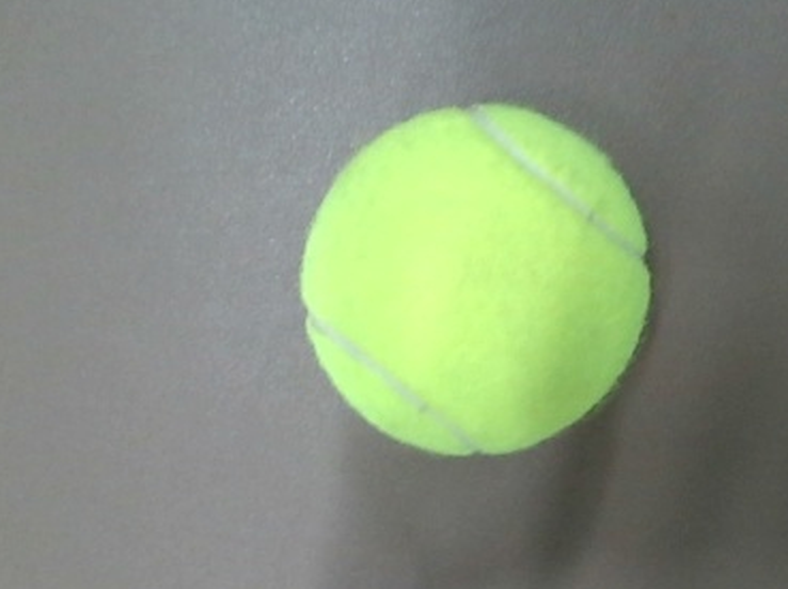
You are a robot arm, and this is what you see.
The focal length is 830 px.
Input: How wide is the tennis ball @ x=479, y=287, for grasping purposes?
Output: about 6.0 centimeters
